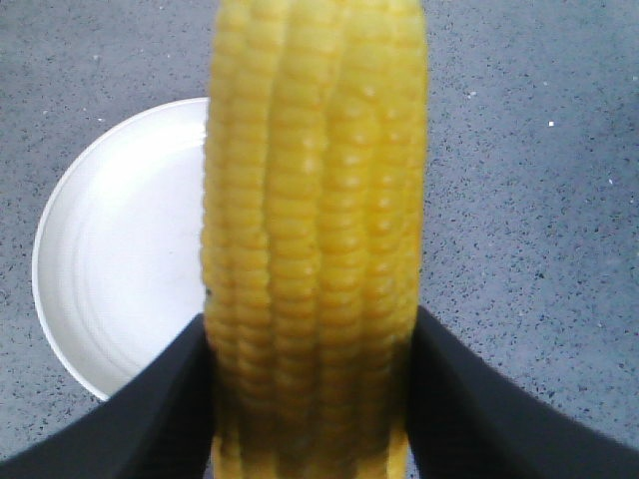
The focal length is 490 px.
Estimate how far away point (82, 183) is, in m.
0.312
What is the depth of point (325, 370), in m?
0.094
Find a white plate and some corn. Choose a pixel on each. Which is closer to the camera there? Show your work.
White plate: at (118, 288), depth ~ 30.3 cm
Corn: at (316, 147), depth ~ 8.7 cm
Comparison: 8.7 < 30.3
Closer: corn
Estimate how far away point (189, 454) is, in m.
0.063
